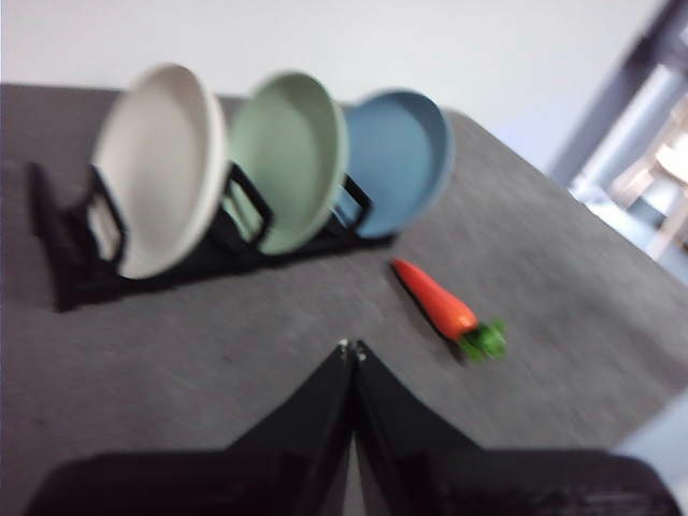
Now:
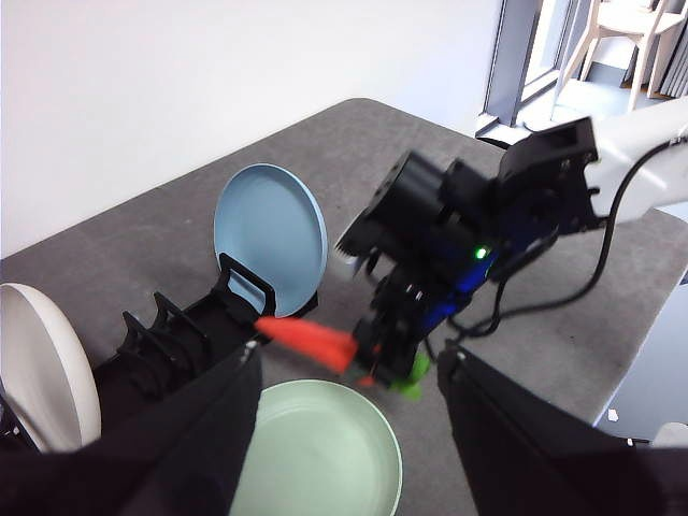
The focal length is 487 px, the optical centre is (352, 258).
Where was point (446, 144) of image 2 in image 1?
[533, 179]
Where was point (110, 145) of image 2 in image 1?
[248, 35]
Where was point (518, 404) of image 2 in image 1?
on the gripper
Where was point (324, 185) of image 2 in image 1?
hidden
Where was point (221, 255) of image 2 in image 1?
hidden
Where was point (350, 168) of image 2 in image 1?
hidden
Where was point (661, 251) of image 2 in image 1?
out of view
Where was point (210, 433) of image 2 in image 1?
on the gripper
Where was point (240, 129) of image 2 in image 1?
[353, 85]
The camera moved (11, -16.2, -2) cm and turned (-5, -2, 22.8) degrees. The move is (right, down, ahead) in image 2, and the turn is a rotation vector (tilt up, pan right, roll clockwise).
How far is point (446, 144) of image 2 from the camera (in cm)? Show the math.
In image 1: (533, 179)
Lens distortion: small
Without the rotation = (533, 179) rotated by (5, 2, -22.8) degrees = (502, 64)
Parallax in y = 64 - 144 = -80 px
Pixels from centre = 64 - 258 = -194 px
Depth = (focal length * move down - pixels from centre * move ahead) / parallax = (487 * (-16.2) - (-194) * (-2)) / (-80) = (-7889.4 - 388) / (-80) = -8277.4 / (-80) = 103.5 cm
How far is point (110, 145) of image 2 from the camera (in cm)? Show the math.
In image 1: (248, 35)
Lens distortion: small
Without the rotation = (248, 35) rotated by (5, 2, -22.8) degrees = (173, 42)
Parallax in y = 42 - 145 = -103 px
Pixels from centre = 42 - 258 = -216 px
Depth = (focal length * move down - pixels from centre * move ahead) / parallax = (487 * (-16.2) - (-216) * (-2)) / (-103) = (-7889.4 - 432) / (-103) = -8321.4 / (-103) = 80.8 cm
